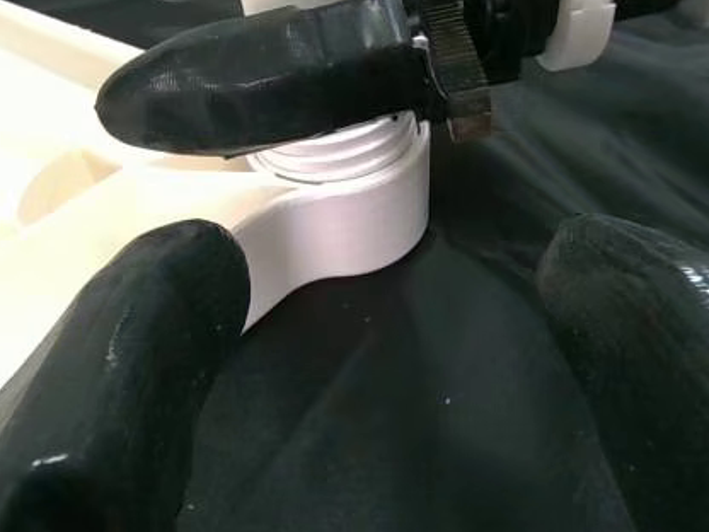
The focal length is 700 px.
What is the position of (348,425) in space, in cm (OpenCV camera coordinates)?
(-0.2, 4.2, 18.8)

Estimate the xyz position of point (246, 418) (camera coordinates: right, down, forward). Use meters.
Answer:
(-0.030, 0.041, 0.190)

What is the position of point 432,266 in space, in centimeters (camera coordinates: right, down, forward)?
(2.5, 0.0, 22.3)

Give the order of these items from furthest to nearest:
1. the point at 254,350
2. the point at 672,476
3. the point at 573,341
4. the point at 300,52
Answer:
the point at 254,350 → the point at 300,52 → the point at 573,341 → the point at 672,476

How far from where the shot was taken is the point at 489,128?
15.1 cm

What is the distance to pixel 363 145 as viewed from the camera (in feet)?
0.61

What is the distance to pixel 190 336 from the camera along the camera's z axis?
0.08m

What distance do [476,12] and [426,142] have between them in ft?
0.20

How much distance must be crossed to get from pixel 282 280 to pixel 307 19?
0.09 metres

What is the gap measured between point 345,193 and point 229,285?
103 millimetres

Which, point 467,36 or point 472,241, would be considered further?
point 472,241

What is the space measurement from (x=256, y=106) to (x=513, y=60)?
0.206 ft

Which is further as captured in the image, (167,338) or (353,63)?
(353,63)

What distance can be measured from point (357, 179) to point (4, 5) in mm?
236

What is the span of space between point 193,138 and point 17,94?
215 millimetres

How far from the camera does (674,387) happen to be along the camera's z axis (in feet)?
0.23

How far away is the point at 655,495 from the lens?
0.247 feet

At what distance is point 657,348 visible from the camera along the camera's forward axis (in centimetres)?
7.4

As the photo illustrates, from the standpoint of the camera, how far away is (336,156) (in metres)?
0.19

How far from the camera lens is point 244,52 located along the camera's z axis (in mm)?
141

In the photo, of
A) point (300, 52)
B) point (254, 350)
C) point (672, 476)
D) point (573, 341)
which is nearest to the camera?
point (672, 476)

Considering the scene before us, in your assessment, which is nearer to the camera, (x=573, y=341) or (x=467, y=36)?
(x=573, y=341)

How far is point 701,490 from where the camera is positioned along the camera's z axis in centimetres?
6.8
